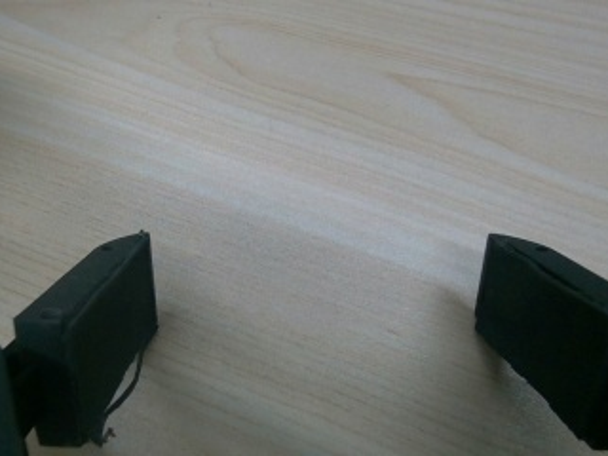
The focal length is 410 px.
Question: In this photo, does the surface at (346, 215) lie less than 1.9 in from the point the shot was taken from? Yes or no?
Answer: no

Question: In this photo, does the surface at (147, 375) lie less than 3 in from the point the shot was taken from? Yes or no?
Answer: no

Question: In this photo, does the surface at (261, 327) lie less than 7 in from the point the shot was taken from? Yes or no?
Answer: yes

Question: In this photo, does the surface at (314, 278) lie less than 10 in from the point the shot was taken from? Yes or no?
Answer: yes

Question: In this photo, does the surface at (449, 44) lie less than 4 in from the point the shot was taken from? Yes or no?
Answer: no

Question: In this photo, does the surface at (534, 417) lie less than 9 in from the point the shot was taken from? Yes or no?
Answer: yes

